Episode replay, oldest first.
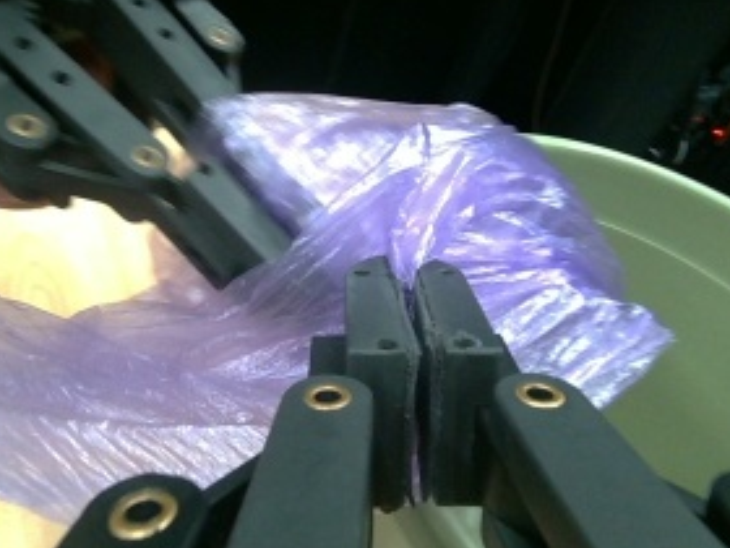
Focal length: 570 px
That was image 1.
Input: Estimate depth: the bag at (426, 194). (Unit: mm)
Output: That's 138 mm.
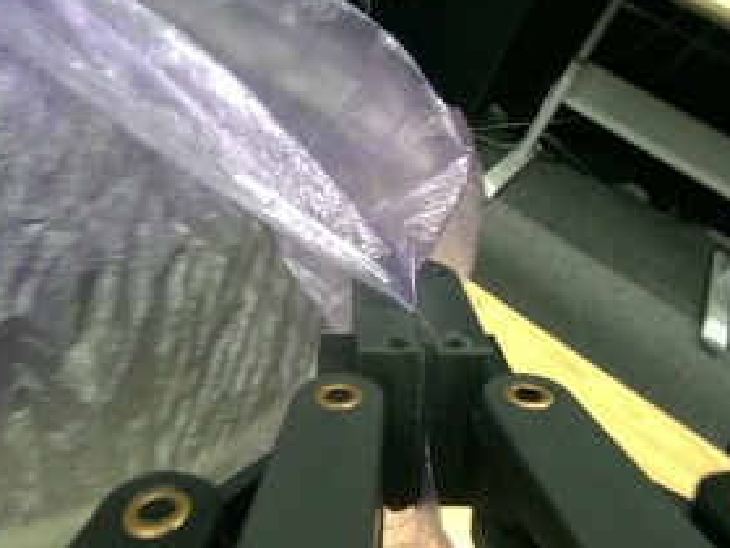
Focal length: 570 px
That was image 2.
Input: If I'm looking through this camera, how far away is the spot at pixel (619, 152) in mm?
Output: Approximately 1965 mm.
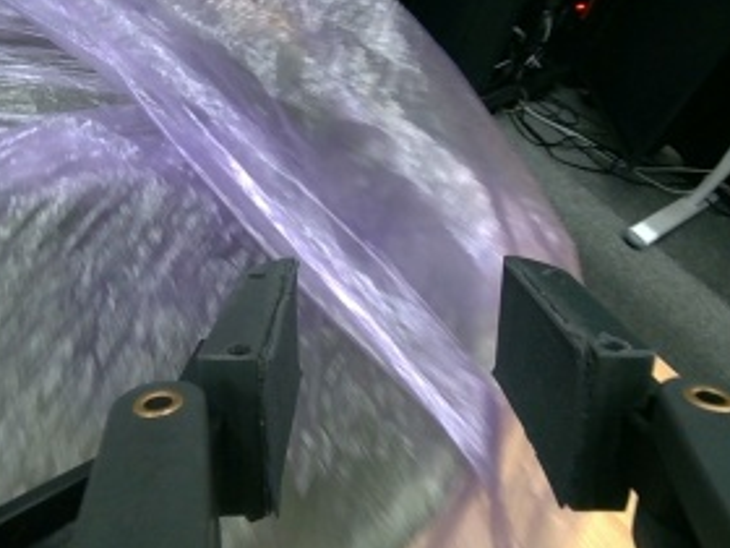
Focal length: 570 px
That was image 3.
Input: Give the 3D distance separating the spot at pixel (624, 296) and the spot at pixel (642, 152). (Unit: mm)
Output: Looks like 445 mm.
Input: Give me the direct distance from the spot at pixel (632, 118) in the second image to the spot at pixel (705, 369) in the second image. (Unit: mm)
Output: Around 756 mm, point to point.
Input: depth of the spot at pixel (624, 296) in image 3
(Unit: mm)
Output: Approximately 1468 mm.
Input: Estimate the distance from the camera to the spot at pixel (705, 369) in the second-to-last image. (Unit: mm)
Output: About 1501 mm.
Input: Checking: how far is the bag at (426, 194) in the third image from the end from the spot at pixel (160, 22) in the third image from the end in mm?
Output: That's roughly 86 mm.
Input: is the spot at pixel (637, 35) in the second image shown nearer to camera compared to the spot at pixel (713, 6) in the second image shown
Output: no
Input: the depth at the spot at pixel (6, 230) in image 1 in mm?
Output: Around 379 mm.
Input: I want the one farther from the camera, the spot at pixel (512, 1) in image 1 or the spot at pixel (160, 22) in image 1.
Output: the spot at pixel (512, 1) in image 1
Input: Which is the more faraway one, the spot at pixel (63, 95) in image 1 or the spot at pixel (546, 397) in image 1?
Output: My answer is the spot at pixel (63, 95) in image 1.
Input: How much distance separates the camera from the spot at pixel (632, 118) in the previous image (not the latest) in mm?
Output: 1722 mm from the camera.
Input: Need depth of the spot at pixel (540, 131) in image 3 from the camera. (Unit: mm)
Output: Looks like 1867 mm.
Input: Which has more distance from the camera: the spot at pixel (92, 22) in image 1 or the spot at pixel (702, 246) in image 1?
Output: The spot at pixel (702, 246) in image 1 is further.
